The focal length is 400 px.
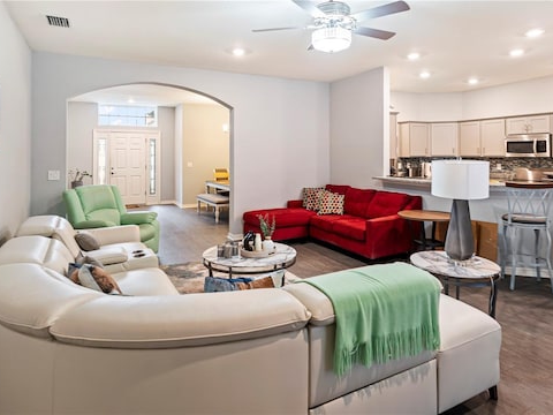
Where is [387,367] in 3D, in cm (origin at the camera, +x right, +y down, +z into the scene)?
(47, 68, 168)

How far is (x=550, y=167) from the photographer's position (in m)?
6.89

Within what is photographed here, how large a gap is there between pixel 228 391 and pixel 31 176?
16.0ft

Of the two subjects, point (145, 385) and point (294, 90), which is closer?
point (145, 385)

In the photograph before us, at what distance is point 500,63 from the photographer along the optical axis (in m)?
5.71

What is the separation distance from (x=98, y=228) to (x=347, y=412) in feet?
12.1

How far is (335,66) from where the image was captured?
5897mm

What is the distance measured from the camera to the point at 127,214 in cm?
528

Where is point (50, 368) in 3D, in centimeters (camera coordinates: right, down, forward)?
(-76, 54, 135)

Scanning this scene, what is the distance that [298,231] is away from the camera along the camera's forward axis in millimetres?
6290

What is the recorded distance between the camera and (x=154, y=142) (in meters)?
11.5

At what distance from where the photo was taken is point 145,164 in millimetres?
11510

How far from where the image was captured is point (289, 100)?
22.4ft

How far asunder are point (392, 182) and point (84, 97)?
791 centimetres

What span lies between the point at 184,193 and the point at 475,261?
8.96 meters

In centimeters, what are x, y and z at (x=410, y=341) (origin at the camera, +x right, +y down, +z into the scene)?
(57, 57, 168)

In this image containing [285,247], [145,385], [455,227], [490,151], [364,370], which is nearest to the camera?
[145,385]

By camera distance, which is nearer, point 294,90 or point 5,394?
point 5,394

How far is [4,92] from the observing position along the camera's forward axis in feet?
11.4

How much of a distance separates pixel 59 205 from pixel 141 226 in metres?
1.20

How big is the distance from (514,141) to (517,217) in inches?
145

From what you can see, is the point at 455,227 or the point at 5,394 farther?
the point at 455,227

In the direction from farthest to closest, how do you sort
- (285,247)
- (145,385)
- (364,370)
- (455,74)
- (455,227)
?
(455,74) > (285,247) > (455,227) > (364,370) > (145,385)
